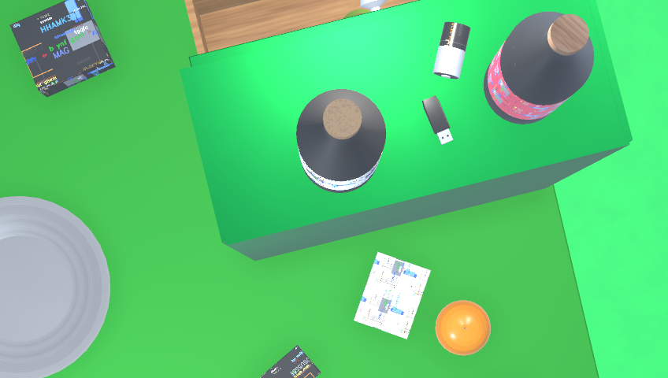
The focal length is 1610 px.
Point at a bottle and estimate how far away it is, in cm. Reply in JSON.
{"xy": [539, 67], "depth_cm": 132.3}
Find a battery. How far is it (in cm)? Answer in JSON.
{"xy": [451, 50], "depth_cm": 152.5}
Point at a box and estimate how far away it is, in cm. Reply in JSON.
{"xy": [391, 295], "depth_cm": 211.3}
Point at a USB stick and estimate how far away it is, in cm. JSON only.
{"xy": [437, 119], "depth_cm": 153.9}
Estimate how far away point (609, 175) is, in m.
2.923
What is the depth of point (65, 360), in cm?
210.8
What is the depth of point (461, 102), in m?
1.548
